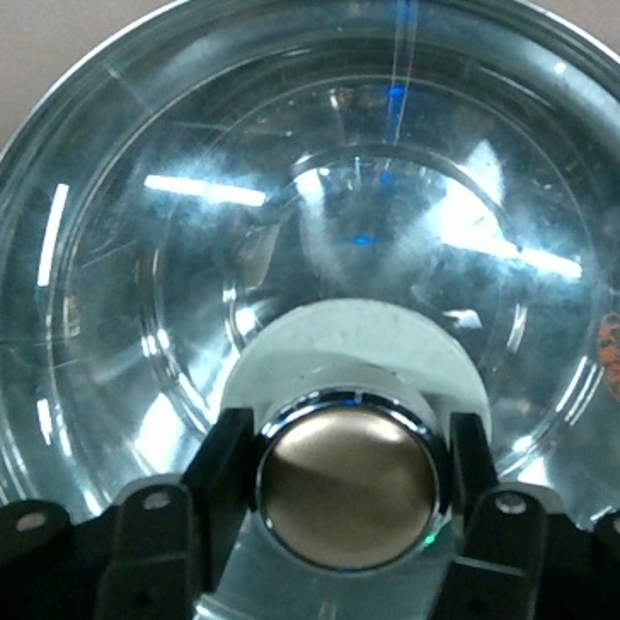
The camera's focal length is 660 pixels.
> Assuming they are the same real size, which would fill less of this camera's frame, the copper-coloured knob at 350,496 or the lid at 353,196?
The lid.
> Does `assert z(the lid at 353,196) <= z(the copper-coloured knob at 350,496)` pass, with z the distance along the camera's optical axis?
No.
